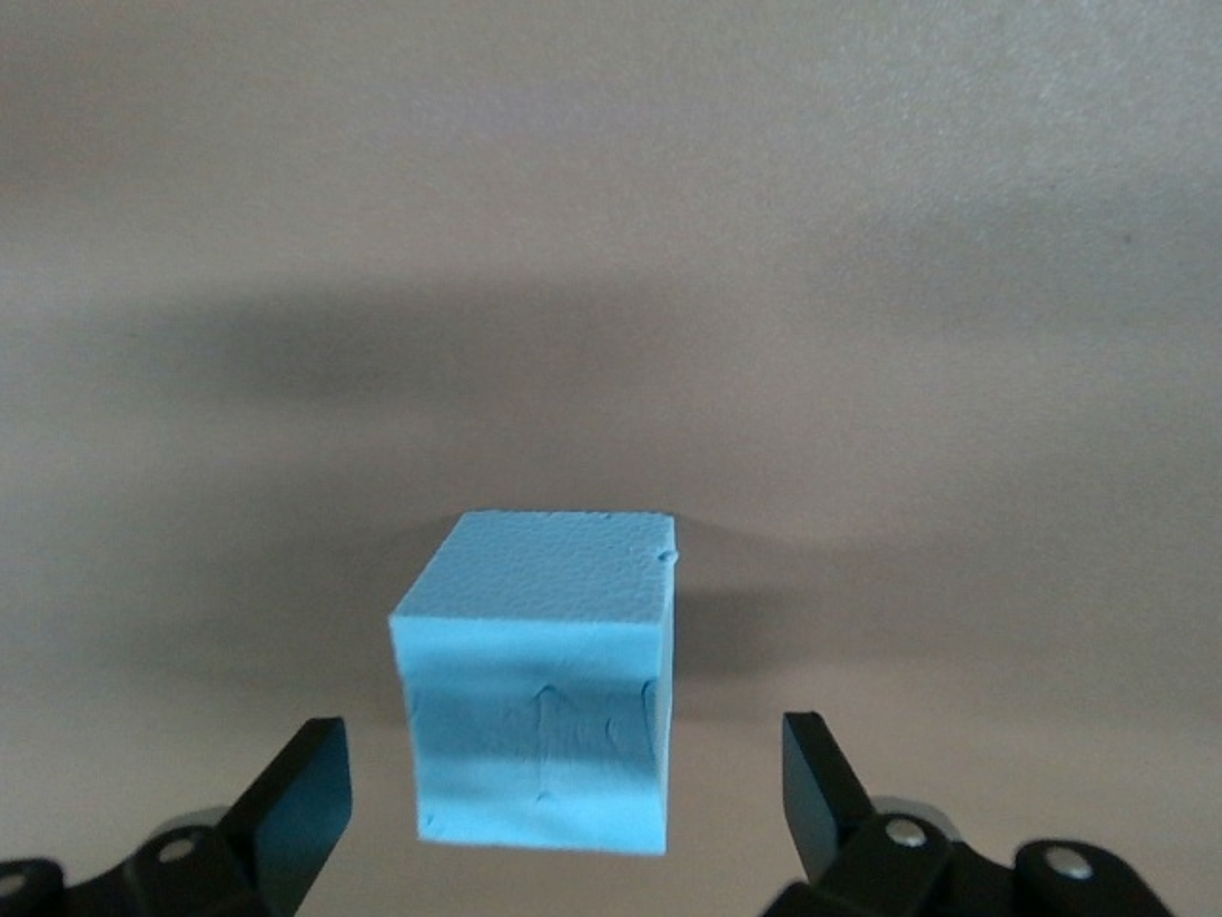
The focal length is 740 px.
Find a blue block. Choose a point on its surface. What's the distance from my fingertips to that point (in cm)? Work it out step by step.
Where the fingertips would meet: at (567, 730), depth ≈ 16.4 cm
Blue block: at (531, 631), depth ≈ 14.3 cm
Forward = object depth - fingertip depth = 14.3 - 16.4 = -2.1 cm
Right of the fingertips ≈ -0.5 cm
Down from the fingertips ≈ -2.7 cm
Distance = sqrt(forward^2 + right^2 + down^2) = sqrt((-2.1)^2 + (-0.5)^2 + (-2.7)^2) = 3.5 cm
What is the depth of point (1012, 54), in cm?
15.6
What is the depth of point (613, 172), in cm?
17.3
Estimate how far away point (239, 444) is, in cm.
20.5
